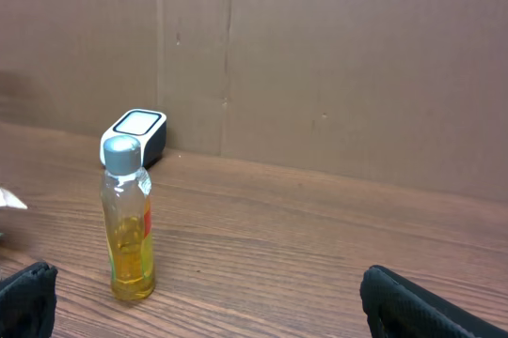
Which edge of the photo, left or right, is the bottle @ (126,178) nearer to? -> left
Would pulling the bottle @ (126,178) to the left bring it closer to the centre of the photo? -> no
